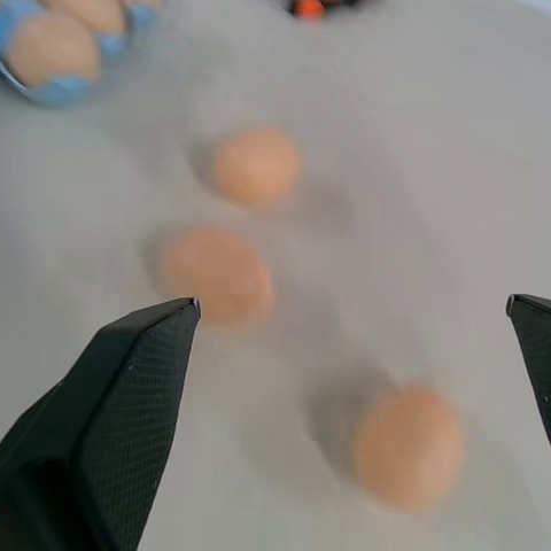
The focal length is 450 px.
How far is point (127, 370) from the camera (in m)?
0.068
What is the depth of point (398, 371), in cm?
20.6
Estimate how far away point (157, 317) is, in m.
0.083
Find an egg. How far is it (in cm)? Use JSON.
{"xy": [406, 442], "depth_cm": 18.1}
